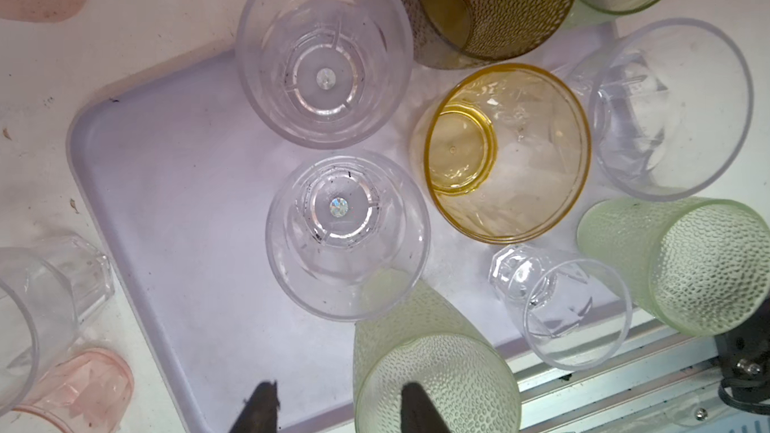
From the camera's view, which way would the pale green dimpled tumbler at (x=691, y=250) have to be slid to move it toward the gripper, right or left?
Left
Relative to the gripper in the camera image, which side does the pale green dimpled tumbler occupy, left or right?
Right
